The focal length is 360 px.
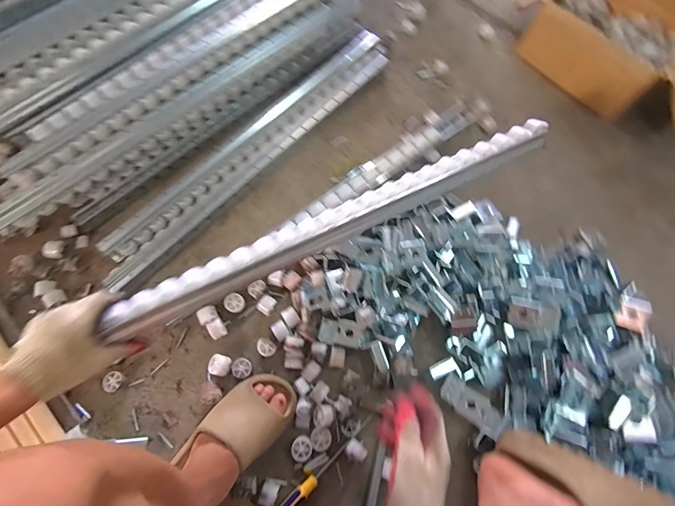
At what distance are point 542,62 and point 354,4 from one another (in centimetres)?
51.7

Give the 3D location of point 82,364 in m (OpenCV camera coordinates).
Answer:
(-0.320, 0.139, 0.448)

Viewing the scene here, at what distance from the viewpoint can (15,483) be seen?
22.0 cm

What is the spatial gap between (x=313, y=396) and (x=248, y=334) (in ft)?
0.58

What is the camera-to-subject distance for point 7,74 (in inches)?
26.88

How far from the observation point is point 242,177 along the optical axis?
0.77 meters

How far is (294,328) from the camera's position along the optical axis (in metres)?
0.70

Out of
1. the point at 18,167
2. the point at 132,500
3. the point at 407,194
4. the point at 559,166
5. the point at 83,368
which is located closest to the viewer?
the point at 132,500

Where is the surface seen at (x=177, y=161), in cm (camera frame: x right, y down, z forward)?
(-35.7, -20.5, 79.5)

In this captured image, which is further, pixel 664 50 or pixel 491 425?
pixel 664 50

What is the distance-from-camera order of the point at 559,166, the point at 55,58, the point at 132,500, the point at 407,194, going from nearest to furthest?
the point at 132,500, the point at 407,194, the point at 55,58, the point at 559,166

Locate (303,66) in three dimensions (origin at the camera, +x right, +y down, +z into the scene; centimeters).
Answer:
(-8.3, -45.6, 87.6)

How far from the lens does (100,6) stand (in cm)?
72.8

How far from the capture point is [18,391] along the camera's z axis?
398 millimetres

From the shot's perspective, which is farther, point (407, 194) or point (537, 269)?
point (537, 269)

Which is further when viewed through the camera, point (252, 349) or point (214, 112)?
point (214, 112)

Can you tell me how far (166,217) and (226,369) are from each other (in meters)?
0.34

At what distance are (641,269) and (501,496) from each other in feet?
1.93

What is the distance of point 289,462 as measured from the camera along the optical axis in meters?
0.63

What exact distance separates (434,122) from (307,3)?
392 millimetres

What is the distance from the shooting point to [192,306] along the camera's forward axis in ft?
1.68

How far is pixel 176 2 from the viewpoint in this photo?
2.493ft

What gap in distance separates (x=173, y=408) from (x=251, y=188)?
18.14 inches
